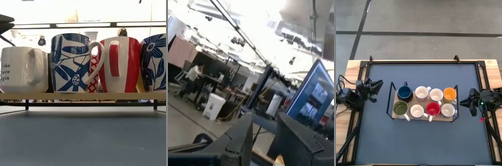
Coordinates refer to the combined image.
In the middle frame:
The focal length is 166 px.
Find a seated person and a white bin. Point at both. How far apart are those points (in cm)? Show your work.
Seated person: pixel (192, 74), depth ≈ 387.2 cm
White bin: pixel (213, 105), depth ≈ 356.6 cm
Offset in the image plane ≈ 89.8 cm
Depth offset = 387.2 - 356.6 = 30.6 cm
Straight-line distance = √(offset in the image plane² + depth offset²) = √(89.8² + 30.6²) = 94.9 cm
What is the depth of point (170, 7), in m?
4.096
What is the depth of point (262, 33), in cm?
410.5
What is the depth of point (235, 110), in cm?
423.3
